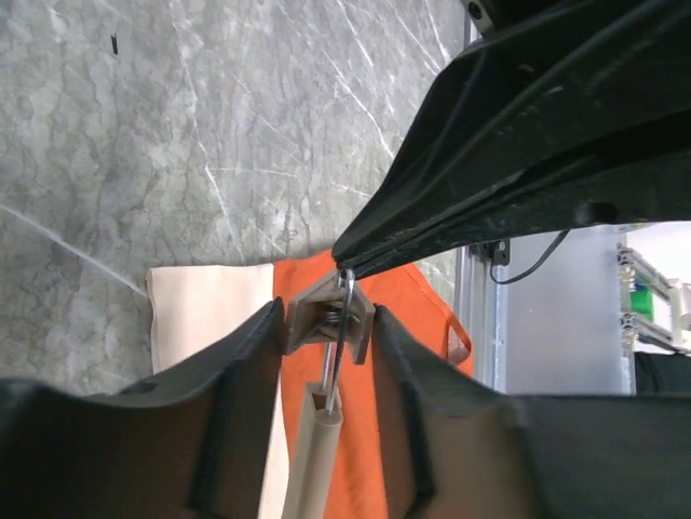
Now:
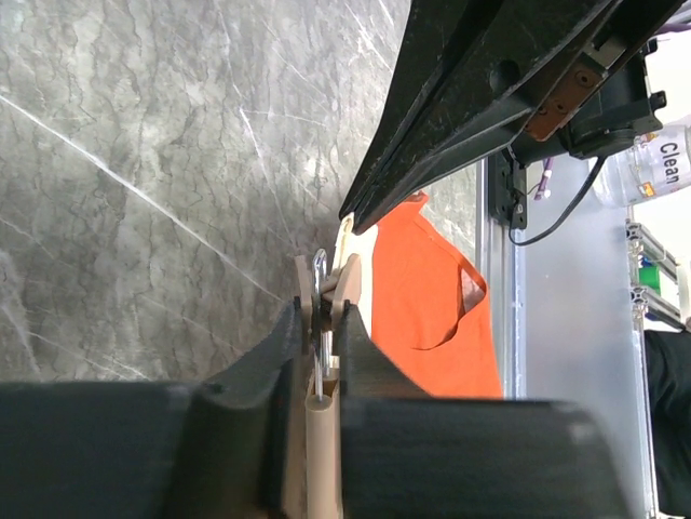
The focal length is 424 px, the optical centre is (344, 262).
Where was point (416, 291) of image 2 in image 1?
hidden
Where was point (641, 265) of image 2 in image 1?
[634, 288]
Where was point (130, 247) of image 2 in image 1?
[84, 319]
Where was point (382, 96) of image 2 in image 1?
[359, 141]
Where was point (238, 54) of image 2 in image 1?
[205, 111]
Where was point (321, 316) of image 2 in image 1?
moved
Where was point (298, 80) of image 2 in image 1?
[269, 132]
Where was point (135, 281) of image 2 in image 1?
[89, 353]
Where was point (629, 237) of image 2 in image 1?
[620, 262]
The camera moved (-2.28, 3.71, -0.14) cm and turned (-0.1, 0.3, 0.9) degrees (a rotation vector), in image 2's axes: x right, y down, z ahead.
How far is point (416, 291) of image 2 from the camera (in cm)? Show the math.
In image 1: hidden, so can't triangulate
Estimated depth ≈ 34.9 cm
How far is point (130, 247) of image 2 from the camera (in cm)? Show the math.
In image 1: (84, 319)
Lens distortion: small
Corrected for the turn = (84, 319) rotated by (0.1, -0.3, -0.9) degrees = (82, 323)
Shift in y = 323 − 247 = 76 px
Pixels from centre = 323 − 262 = 61 px
Depth = (focal length × move down − pixels from centre × move ahead) / shift = (424 × 3.71 − 61 × (-0.14)) / 76 = (1573.04 − (-8.54)) / 76 = 1581.58 / 76 = 20.8 cm
